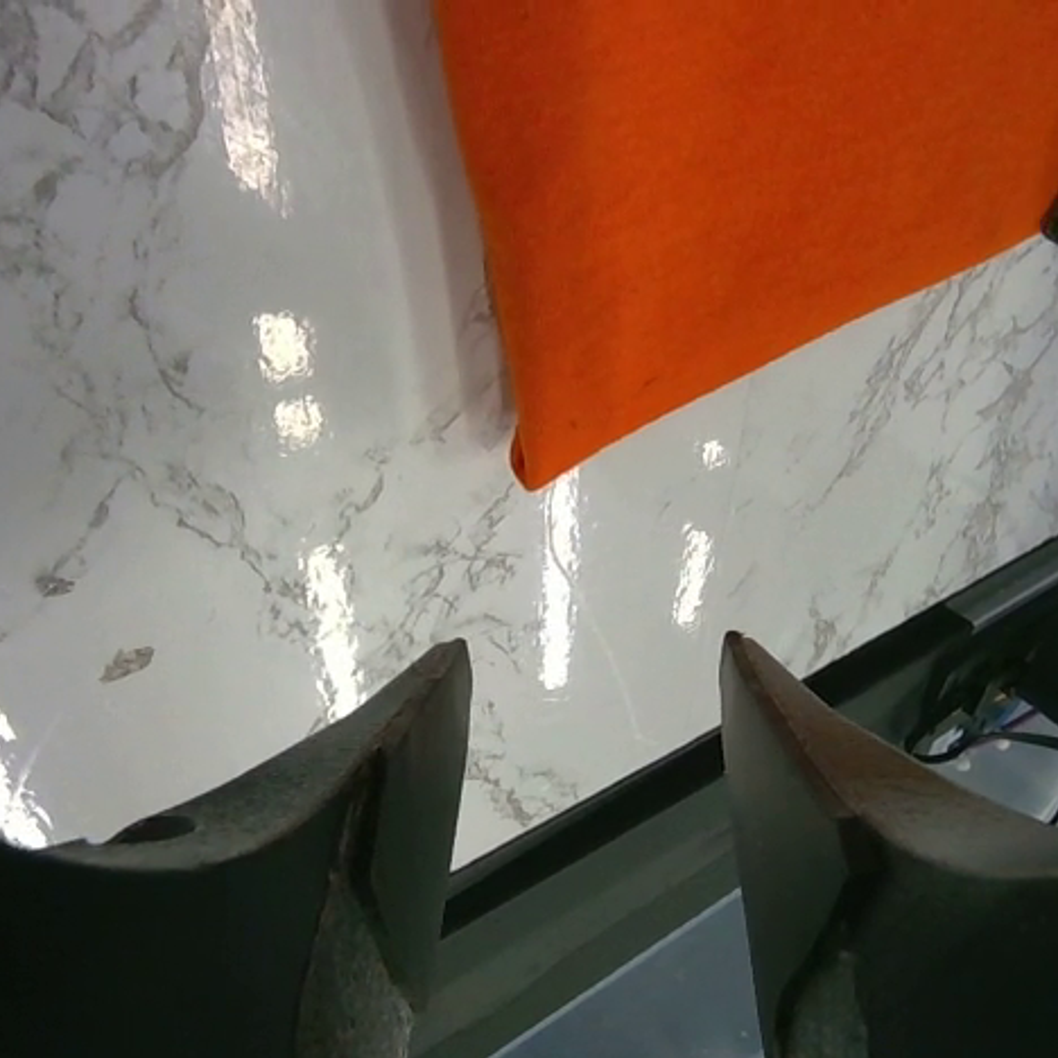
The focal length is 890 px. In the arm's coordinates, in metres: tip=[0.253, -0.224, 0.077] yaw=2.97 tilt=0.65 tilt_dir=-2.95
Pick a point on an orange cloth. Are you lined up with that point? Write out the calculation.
Orange cloth: at (715, 179)
Spot straight below the gripper: (410, 473)
Gap right in the image ~ 0.067 m
Gap up in the image ~ 0.055 m
Image right, in the arm's axes = (cos(yaw), sin(yaw)) = (cos(2.97), sin(2.97)) = (-0.985, 0.171)
Image up, in the arm's axes = (-sin(yaw), cos(yaw)) = (-0.171, -0.985)
Move = gap right * image right + gap up * image up = 0.067 * (-0.985, 0.171) + 0.055 * (-0.171, -0.985) = (-0.075, -0.043) m
Goal = tip + move = (0.253, -0.224) + (-0.075, -0.043) = (0.178, -0.267) m
Length of the move = sqrt((-0.075)**2 + (-0.043)**2) = 0.086 m
Lined up (within 0.02 m)? 0.086 >= 0.02, so no
